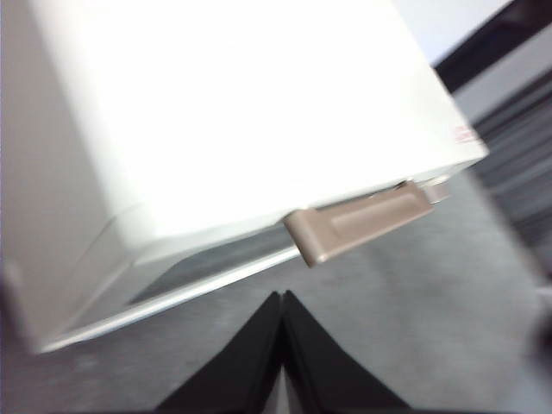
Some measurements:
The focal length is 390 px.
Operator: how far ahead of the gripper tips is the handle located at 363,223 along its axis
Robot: 9.1 centimeters or so.
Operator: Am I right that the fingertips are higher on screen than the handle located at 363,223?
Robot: No.
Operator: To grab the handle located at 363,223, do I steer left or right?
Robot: Right, I think.
